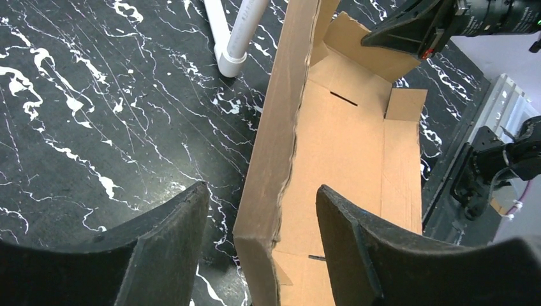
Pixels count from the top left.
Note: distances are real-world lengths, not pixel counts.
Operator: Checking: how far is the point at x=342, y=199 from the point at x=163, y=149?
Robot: Taking depth into account, the point at x=342, y=199 and the point at x=163, y=149 are 285 millimeters apart.
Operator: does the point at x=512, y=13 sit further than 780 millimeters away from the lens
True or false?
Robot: false
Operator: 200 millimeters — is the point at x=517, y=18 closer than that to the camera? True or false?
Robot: false
